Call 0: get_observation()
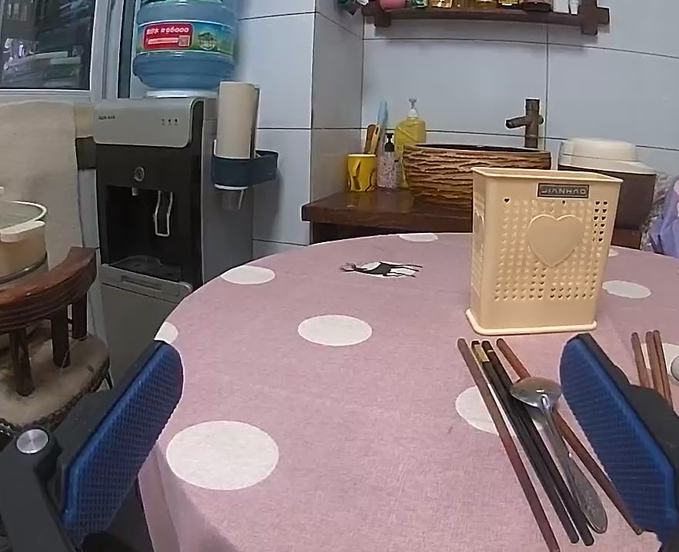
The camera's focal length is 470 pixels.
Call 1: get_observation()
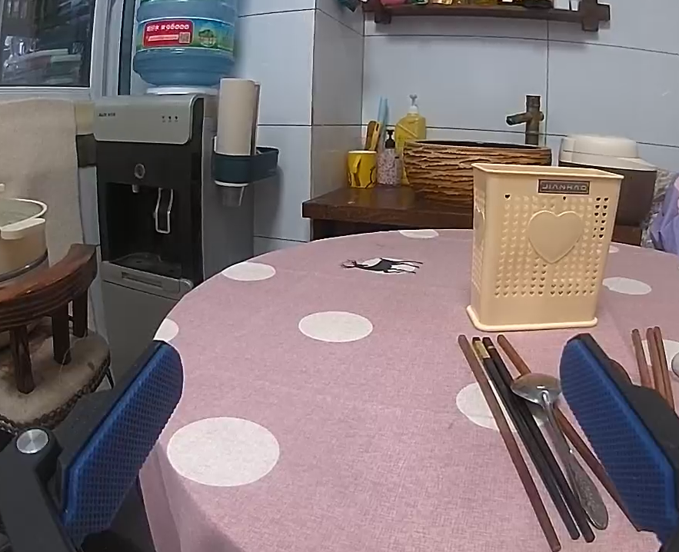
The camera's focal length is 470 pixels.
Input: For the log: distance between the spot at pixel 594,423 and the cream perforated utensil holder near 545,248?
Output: roughly 0.360 m
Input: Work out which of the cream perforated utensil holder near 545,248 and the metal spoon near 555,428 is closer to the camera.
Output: the metal spoon
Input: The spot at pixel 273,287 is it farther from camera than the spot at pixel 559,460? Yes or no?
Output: yes
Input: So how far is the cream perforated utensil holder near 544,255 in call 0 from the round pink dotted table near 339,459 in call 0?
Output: roughly 0.272 m
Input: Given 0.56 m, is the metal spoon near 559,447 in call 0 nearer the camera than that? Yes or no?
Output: yes
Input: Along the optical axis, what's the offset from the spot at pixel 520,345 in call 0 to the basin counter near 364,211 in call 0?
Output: roughly 0.679 m
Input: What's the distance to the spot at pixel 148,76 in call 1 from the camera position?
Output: roughly 1.008 m
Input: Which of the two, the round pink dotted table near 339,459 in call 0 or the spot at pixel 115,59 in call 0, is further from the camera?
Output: the spot at pixel 115,59 in call 0
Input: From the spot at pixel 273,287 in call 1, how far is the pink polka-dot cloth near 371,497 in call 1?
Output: roughly 0.359 m
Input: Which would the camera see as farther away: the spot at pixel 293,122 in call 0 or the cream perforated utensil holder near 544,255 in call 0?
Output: the spot at pixel 293,122 in call 0
